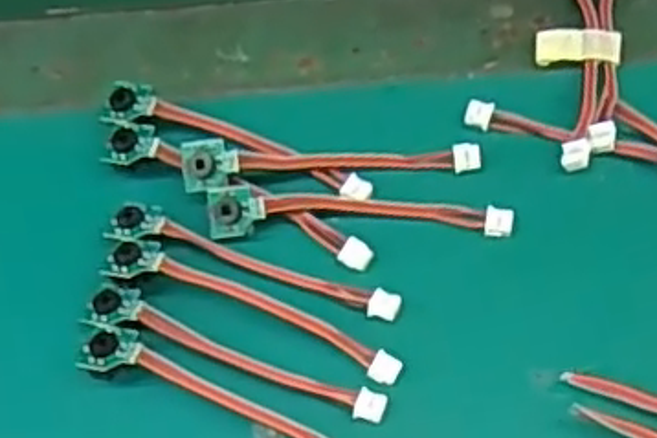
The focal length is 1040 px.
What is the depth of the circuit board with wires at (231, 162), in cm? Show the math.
Edges: (179, 164), (482, 164)
Real size ~ 9.1 cm
Size in the image = 482 - 179 = 303 px
Distance from the camera = focal length * real size / size in the image = 1040 * 9.1 / 303 = 31.2 cm
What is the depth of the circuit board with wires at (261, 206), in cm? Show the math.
Edges: (207, 212), (513, 212)
Real size ~ 9.1 cm
Size in the image = 513 - 207 = 306 px
Distance from the camera = focal length * real size / size in the image = 1040 * 9.1 / 306 = 30.9 cm
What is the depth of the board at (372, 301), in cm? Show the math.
Edges: (111, 216), (401, 306)
Real size ~ 8.8 cm
Size in the image = sqrt((401 - 111)**2 + (306 - 216)**2) = 304 px
Distance from the camera = focal length * real size / size in the image = 1040 * 8.8 / 304 = 30.1 cm
